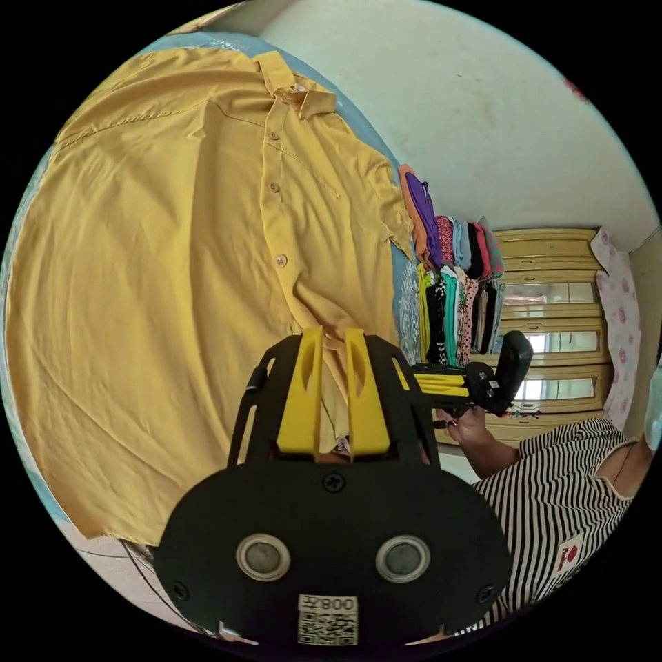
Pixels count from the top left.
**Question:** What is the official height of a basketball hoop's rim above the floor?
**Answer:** 10 feet (about 3.05 m)

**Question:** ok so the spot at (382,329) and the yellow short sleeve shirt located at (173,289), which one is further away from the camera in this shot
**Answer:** The spot at (382,329).

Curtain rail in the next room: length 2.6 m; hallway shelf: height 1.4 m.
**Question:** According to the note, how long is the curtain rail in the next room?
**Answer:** 2.6 m

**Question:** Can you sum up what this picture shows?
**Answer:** A fisheye view from a black and yellow gripper over a garment spread out flat, with stacks of folded fabric and a person in stripes nearby.

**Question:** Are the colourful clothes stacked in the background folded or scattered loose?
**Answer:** They are folded and stacked in piles.

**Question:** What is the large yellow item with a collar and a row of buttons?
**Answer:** A short-sleeved shirt

